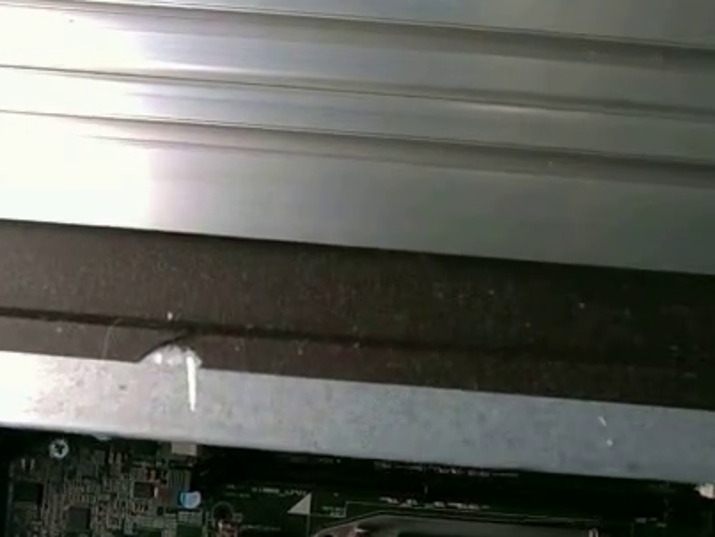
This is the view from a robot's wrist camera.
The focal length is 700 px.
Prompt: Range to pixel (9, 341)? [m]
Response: Around 0.063 m.

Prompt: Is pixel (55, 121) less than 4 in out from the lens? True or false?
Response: False.

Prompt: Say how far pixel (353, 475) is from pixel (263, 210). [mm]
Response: Looks like 93 mm.

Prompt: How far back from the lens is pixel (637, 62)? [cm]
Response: Roughly 23.9 cm from the viewpoint.

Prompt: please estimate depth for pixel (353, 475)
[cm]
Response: I'd estimate 20.7 cm.

